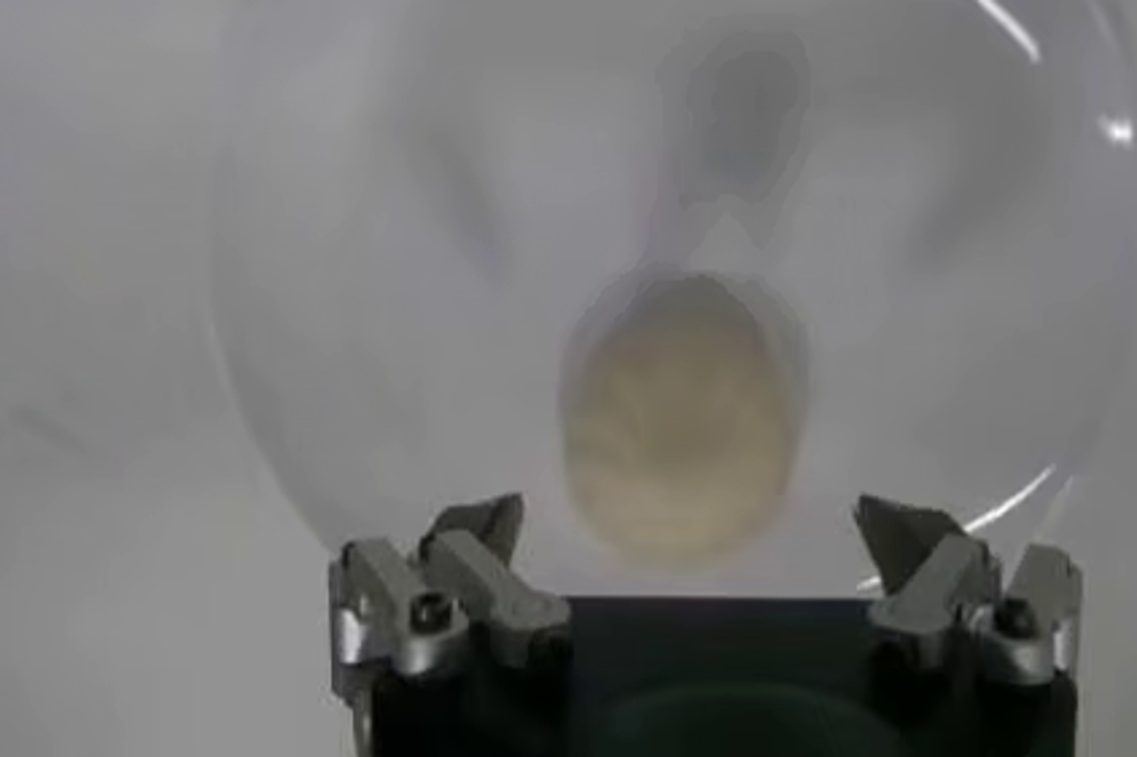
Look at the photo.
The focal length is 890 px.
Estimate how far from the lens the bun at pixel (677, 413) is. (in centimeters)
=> Around 31.3 centimeters
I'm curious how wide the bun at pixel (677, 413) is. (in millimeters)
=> Around 90 millimeters
